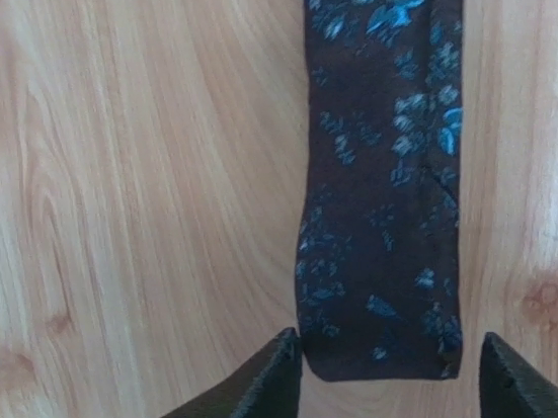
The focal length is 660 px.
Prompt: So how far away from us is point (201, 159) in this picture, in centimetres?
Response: 18.7

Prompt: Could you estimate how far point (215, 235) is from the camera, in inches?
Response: 7.5

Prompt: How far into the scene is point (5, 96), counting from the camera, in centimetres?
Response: 19.7

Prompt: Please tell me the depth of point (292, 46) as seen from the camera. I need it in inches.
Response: 6.9

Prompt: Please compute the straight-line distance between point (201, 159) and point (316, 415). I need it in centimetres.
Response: 8.2

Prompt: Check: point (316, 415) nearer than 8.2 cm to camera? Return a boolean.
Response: False

